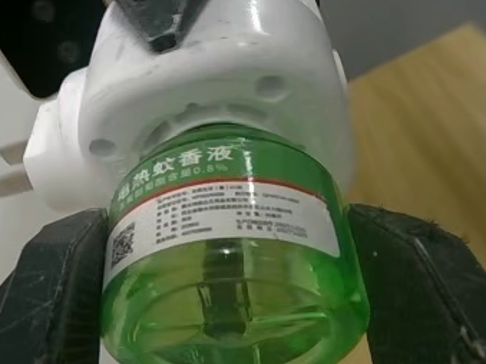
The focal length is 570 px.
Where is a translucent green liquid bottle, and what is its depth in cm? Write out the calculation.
Pixel: (271, 310)
Edges: (106, 257), (354, 257)
Size in pixels = 354 − 106 = 248 px
True size ≈ 3.7 cm
Distance = focal length × true size ÷ size in pixels = 570 × 3.7 ÷ 248 = 8.5 cm
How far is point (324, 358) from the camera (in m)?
0.088
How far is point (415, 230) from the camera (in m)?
0.081
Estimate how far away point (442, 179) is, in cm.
39.0
